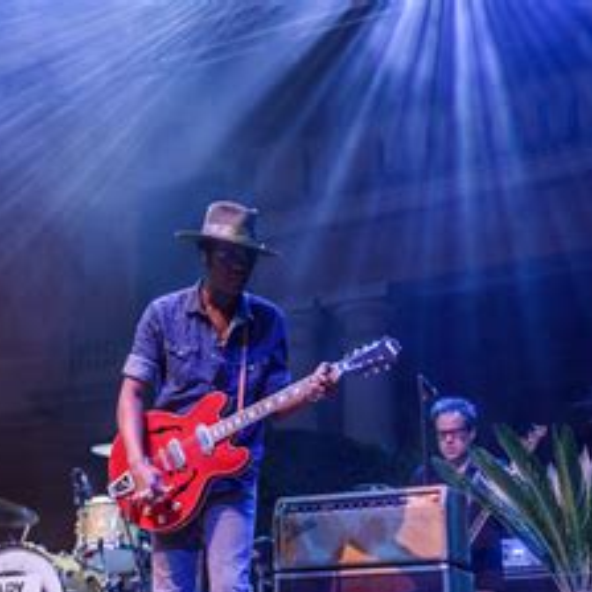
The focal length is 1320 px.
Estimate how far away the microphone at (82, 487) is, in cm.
787.5
